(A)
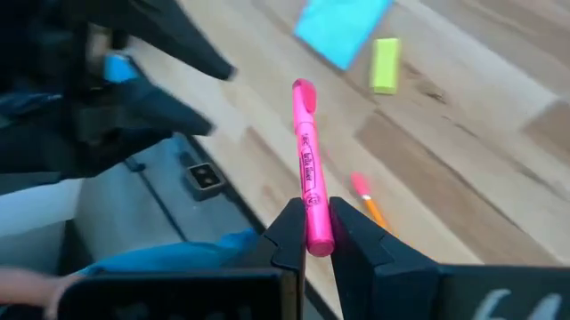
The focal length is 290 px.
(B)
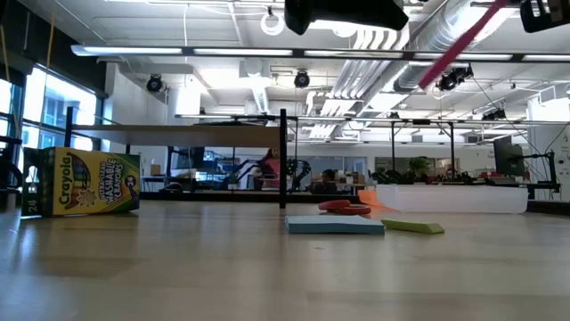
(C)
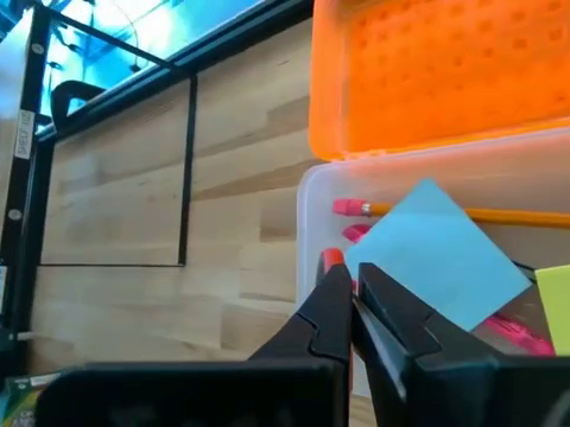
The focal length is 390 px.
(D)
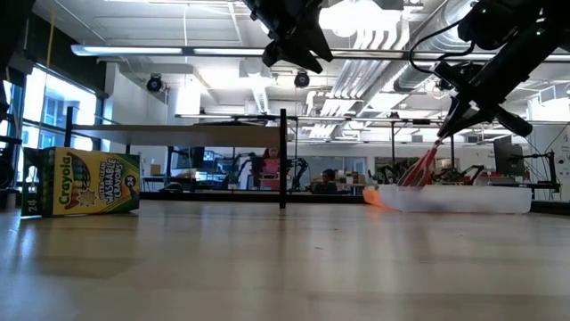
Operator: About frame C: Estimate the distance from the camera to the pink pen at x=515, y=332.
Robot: It's about 18.3 centimeters away.
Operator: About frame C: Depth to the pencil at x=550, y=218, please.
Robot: About 18.3 centimeters.
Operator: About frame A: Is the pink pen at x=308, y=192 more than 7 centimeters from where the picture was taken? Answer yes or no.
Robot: Yes
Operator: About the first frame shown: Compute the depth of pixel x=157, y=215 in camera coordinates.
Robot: It's 230.5 centimeters away.
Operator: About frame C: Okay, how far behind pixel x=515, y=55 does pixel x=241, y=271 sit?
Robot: That's about 12.8 centimeters.
